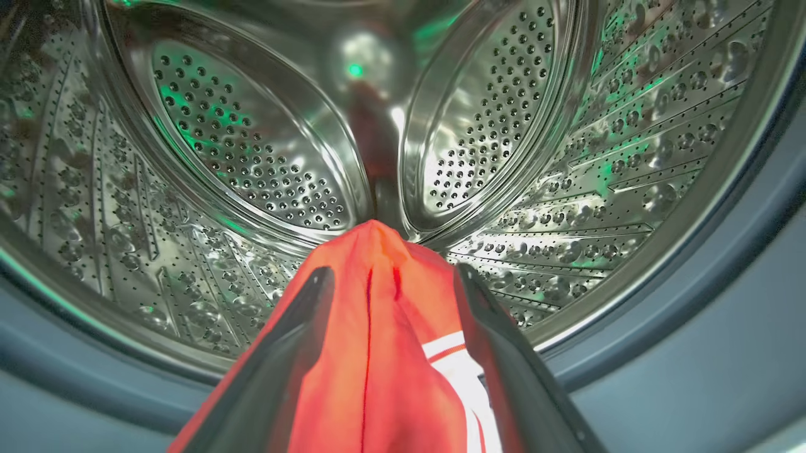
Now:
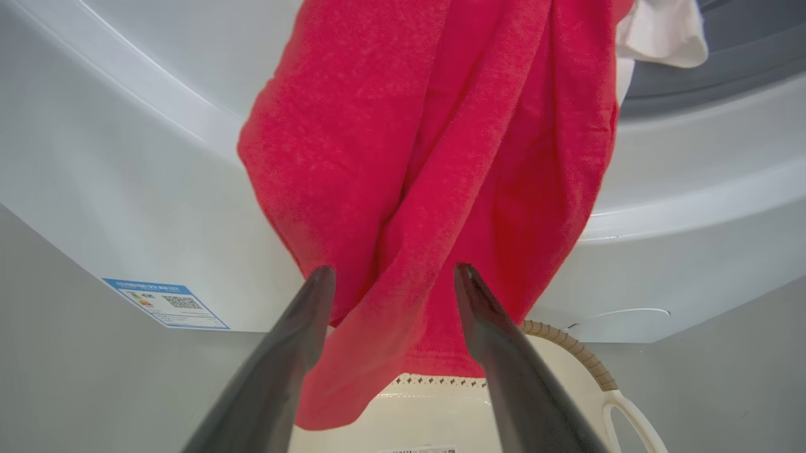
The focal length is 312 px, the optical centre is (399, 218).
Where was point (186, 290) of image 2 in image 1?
out of view
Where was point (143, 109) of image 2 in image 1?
out of view
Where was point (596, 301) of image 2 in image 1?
out of view
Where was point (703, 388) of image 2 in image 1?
out of view
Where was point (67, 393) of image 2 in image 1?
out of view
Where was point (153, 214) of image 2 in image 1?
out of view
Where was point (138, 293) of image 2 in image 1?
out of view
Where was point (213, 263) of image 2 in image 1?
out of view
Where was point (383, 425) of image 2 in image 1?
out of view
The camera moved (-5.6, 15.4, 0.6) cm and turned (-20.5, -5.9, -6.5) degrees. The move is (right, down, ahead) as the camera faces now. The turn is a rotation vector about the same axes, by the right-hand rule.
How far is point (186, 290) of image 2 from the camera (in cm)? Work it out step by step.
Same point in image 1: out of view, so can't triangulate
Estimated depth ≈ 25.7 cm
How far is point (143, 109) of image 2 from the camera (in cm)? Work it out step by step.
Same point in image 1: out of view, so can't triangulate
Estimated depth ≈ 12.5 cm
